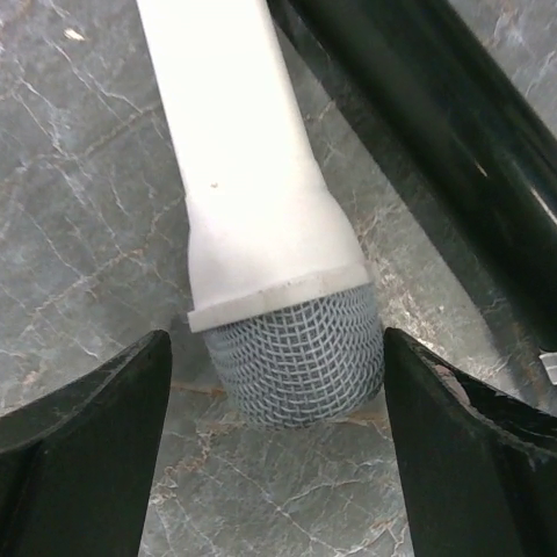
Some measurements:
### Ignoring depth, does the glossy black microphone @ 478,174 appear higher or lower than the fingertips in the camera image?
higher

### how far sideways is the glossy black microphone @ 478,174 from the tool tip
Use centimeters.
right by 5.2 centimeters

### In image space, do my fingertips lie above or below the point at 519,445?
above

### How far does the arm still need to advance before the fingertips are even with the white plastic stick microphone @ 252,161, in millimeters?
18 millimeters

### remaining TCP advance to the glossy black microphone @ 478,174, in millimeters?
20 millimeters

